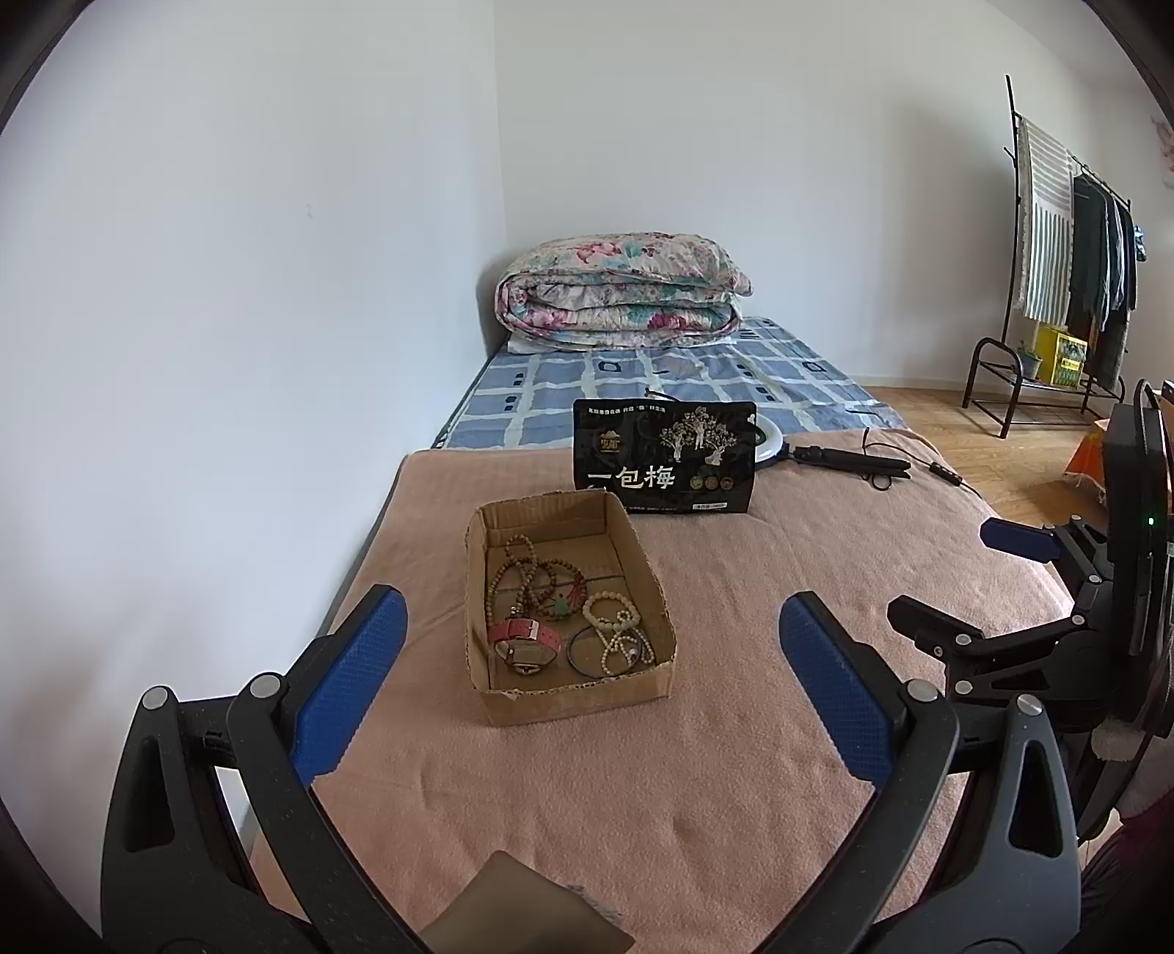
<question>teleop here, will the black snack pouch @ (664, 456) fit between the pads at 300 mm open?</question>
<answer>yes</answer>
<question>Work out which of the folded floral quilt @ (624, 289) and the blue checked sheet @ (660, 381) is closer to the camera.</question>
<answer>the blue checked sheet</answer>
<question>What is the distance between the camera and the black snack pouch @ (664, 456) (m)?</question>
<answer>approx. 0.574 m</answer>
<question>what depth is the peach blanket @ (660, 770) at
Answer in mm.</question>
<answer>approx. 301 mm</answer>
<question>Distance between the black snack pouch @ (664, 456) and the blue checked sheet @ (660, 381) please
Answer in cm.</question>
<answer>approx. 51.4 cm</answer>
